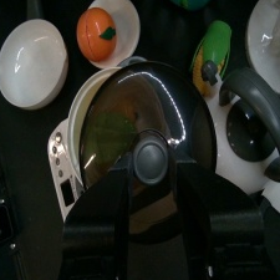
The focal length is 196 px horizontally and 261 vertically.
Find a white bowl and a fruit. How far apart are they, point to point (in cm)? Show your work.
White bowl: at (31, 62), depth ≈ 32.4 cm
Fruit: at (96, 34), depth ≈ 25.5 cm
Gap in the image plane ≈ 12.4 cm
Depth gap = 32.4 − 25.5 = 6.9 cm
Straight-line distance = √(gap in the image plane² + depth gap²) = √(12.4² + 6.9²) = 14.2 cm
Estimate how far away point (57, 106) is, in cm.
32.1
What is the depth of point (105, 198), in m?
0.09
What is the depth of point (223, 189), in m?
0.09
